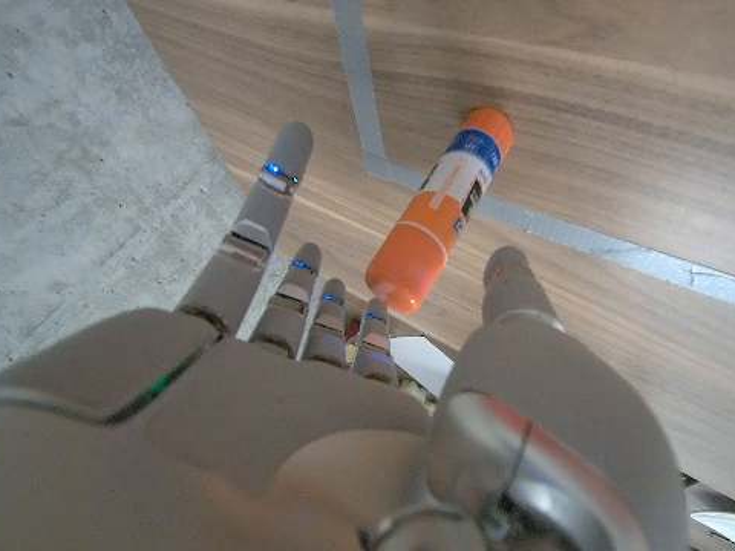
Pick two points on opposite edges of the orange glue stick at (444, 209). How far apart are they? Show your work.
Real span ≈ 2.3 cm
Edge pixels: (417, 193), (466, 222)
Apparent span = √((466 - 417)² + (222 - 193)²) = 57 px
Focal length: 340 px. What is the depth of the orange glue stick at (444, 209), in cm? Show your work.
Distance = focal length · real span / apparent span = 340 · 2.3 / 57 = 13.7 cm
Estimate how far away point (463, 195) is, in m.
0.145
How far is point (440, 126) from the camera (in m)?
0.194
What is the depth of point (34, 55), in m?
0.242
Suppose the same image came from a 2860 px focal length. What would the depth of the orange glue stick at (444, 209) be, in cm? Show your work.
Distance = focal length · real span / apparent span = 2860 · 2.3 / 57 = 115.4 cm
